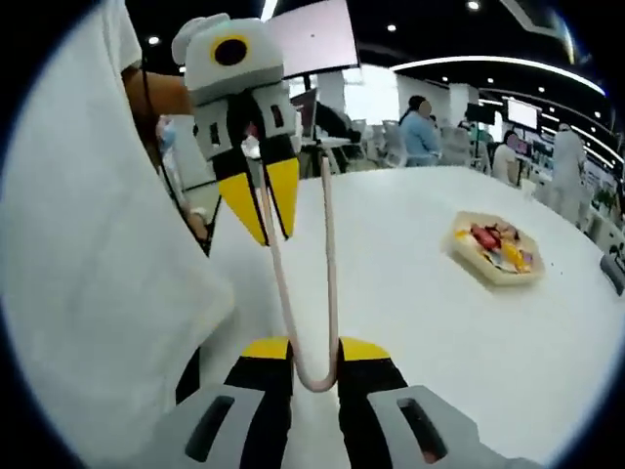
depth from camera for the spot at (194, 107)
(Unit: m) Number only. 0.12
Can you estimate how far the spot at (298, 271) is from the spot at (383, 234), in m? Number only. 0.16
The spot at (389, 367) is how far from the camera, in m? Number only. 0.07
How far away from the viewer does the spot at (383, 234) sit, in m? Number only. 0.35
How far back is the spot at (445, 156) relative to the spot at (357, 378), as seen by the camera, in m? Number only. 1.98
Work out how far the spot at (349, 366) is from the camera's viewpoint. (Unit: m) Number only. 0.08
